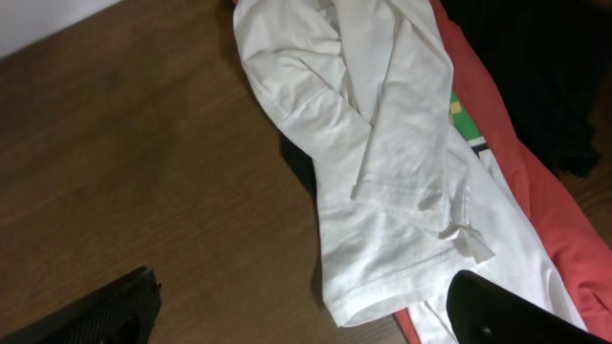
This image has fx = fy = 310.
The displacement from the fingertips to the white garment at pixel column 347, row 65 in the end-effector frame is 37 mm to the right, 43 mm up and 212 mm forward.
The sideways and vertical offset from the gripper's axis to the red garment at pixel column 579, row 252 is 236 mm to the right and 103 mm down.
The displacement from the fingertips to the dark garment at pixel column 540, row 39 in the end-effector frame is 233 mm to the right, 63 mm up and 260 mm forward.
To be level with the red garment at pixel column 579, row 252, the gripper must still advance 141 mm.
